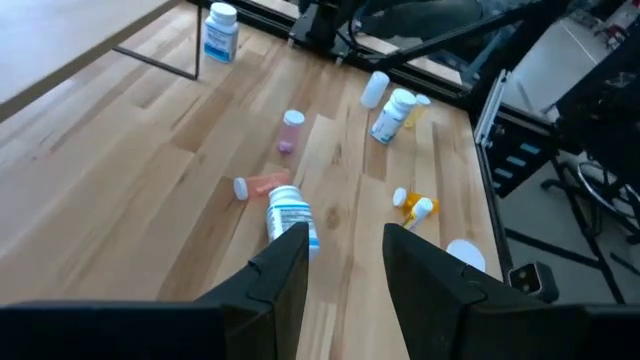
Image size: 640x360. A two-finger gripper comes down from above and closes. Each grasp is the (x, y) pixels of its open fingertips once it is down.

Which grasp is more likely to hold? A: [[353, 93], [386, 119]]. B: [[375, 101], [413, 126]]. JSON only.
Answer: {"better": "B", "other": "misses"}

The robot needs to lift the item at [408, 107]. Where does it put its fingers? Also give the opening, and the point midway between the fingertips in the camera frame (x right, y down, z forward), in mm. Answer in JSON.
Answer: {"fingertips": [[379, 103], [412, 121]], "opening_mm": 60, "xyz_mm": [120, -115, 527]}

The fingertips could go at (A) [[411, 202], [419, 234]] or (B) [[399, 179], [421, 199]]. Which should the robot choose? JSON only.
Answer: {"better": "A", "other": "misses"}

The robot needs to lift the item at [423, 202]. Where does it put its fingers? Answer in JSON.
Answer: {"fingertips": [[401, 207], [426, 228]]}

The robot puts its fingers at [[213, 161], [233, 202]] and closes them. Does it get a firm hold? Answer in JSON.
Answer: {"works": false, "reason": "slips"}

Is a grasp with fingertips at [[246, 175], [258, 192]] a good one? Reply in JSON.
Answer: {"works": true}

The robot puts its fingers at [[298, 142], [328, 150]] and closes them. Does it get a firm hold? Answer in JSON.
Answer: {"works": false, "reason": "finger_hits_object"}

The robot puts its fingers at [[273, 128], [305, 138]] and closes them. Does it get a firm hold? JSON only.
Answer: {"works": true}

